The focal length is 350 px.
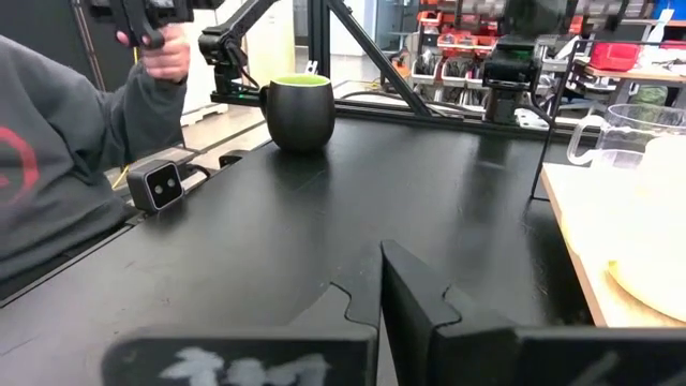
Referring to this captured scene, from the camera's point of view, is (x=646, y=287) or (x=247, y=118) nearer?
(x=646, y=287)

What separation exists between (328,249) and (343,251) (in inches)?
0.57

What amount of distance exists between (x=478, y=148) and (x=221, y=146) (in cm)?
255.5

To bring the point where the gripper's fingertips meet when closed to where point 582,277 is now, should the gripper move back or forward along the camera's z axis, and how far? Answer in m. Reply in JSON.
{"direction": "forward", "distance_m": 0.132}

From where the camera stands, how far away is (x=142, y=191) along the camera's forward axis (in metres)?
0.357

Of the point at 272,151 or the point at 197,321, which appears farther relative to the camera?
the point at 272,151

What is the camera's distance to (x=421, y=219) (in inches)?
14.73

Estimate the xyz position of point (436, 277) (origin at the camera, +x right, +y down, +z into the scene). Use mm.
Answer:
(20, 18, 76)

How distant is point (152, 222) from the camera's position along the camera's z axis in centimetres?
36.0

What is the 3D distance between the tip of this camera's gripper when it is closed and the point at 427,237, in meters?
0.247

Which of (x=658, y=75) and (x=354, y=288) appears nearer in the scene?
(x=354, y=288)

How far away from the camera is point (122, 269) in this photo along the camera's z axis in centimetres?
29.9

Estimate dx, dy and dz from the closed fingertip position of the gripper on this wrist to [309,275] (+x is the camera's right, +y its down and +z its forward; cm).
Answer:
(-4.1, 5.0, 18.9)

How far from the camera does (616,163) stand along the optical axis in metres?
0.324

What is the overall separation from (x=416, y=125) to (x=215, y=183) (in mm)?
374

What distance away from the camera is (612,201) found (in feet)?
1.049

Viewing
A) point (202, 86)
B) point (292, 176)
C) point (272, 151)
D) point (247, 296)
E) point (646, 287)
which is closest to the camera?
point (646, 287)

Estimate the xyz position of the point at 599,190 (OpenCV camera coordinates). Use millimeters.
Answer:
(248, -4, 339)

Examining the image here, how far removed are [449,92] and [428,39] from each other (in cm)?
32.8

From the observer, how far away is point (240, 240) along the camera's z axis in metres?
0.337

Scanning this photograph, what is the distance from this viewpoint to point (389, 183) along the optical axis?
0.444m

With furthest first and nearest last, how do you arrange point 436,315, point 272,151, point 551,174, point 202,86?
point 202,86 > point 272,151 > point 551,174 > point 436,315

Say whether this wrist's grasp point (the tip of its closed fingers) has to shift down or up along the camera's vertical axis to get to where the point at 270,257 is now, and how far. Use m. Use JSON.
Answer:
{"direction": "down", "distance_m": 0.039}

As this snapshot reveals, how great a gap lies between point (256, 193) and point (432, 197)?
0.684 feet

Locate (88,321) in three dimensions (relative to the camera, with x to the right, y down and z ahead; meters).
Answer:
(-0.186, 0.092, 0.252)

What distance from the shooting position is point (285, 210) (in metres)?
0.387

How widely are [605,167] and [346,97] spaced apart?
55.8 cm
